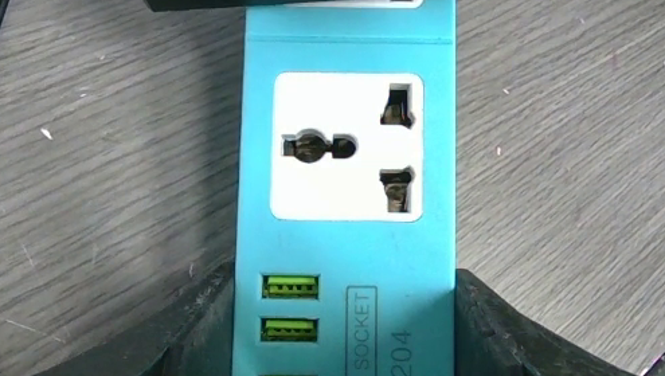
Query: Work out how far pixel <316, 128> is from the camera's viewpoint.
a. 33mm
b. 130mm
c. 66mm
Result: b.
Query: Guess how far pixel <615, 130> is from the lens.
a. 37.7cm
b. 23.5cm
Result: b.
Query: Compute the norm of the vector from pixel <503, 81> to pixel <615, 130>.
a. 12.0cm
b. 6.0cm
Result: b.
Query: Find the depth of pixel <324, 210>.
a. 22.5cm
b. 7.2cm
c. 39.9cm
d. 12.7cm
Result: d.
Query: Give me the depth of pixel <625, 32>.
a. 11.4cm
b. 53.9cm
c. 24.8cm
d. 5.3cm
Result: c.
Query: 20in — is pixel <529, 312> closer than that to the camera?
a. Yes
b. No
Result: a.
